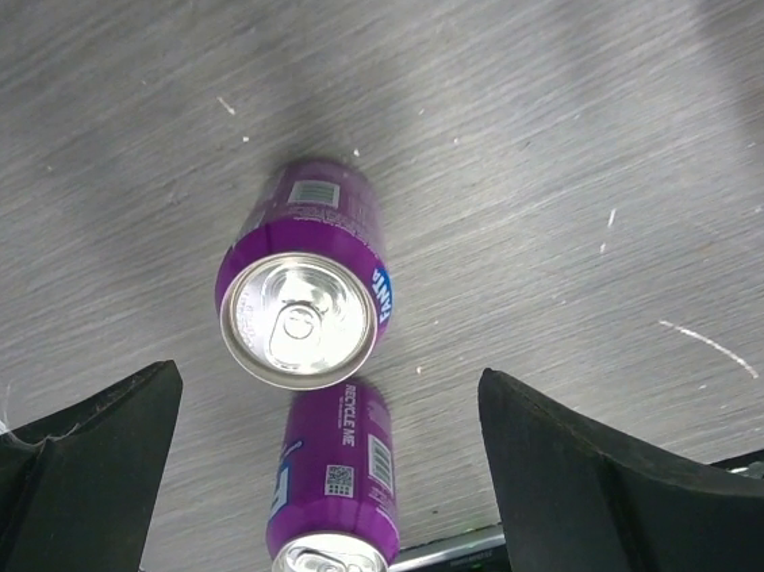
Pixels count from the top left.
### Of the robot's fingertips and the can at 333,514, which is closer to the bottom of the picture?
the can at 333,514

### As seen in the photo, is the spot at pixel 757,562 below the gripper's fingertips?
yes

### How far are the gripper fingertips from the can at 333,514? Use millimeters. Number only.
113

